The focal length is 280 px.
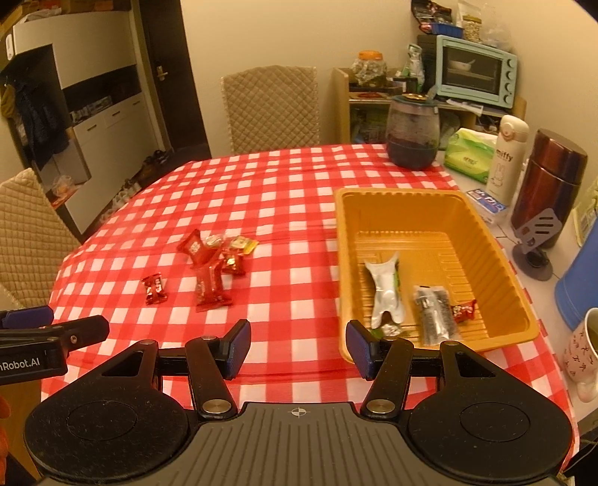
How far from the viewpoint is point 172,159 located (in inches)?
111.28

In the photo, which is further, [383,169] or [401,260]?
[383,169]

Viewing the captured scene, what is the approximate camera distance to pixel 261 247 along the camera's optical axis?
1.400ft

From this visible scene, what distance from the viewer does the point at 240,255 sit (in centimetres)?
40.8

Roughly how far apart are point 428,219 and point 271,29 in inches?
50.27

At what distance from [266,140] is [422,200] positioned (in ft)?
3.28

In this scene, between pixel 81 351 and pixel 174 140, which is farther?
pixel 174 140

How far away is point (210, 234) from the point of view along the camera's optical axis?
0.46 meters

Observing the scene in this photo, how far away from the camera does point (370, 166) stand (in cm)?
59.2

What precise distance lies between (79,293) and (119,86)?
9.618 feet

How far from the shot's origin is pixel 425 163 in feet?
1.83

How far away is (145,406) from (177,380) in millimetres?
261

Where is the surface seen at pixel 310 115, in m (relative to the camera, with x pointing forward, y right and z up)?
(1.149, 0.057, 0.645)

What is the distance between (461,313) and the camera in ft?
0.94

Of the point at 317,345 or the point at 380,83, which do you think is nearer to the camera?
the point at 317,345

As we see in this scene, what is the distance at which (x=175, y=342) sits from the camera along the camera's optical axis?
1.028ft

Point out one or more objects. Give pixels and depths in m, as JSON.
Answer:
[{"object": "orange tray", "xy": [516, 299], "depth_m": 0.238}]

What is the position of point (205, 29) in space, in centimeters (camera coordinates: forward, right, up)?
(100.9, -47.0, 116.7)
